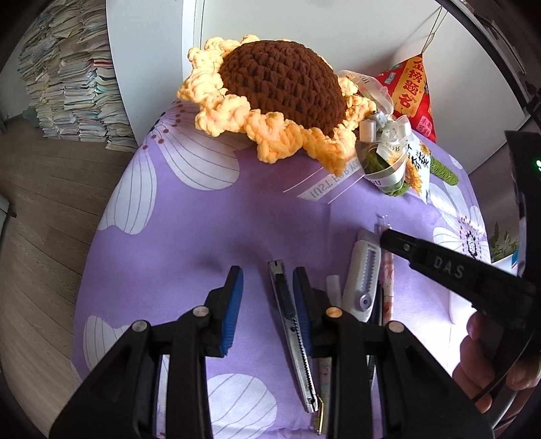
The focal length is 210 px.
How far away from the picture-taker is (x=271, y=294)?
0.14 meters

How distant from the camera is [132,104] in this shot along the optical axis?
0.46 meters

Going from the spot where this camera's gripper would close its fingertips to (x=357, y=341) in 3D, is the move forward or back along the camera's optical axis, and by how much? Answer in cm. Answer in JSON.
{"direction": "back", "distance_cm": 7.2}

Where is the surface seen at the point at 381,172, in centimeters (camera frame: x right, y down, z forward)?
(10.2, -4.5, 17.1)

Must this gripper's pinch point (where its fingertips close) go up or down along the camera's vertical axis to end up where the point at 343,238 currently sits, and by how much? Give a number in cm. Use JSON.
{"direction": "up", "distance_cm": 2.0}

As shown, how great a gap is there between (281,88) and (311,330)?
0.16 meters

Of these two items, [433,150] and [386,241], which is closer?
[386,241]

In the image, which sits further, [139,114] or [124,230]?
[139,114]

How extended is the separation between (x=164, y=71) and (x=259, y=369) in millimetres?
600

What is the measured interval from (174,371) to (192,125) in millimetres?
205

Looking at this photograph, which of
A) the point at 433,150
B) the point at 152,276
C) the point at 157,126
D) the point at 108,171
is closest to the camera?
the point at 152,276

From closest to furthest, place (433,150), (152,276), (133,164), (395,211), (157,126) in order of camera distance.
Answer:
(152,276) → (133,164) → (157,126) → (395,211) → (433,150)

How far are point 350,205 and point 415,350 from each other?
15.0cm

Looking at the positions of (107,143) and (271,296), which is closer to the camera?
(271,296)

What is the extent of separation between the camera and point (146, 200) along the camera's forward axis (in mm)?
145

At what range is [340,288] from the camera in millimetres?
151

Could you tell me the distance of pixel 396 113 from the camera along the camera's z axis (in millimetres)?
322

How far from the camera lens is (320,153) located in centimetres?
15.0

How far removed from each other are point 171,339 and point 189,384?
0.081ft

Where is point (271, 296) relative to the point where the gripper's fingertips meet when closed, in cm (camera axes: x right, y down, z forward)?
(0.0, 1.8, 0.8)

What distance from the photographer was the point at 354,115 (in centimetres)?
18.5

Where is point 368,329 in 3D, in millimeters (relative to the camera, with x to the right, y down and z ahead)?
(38, 43, 67)

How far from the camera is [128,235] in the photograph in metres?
0.13

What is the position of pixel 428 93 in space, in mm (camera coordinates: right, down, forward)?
(339, -274, 285)

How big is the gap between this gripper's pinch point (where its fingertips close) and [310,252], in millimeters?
42

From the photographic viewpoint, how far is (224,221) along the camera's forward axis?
0.15m

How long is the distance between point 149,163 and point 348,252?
0.19 meters
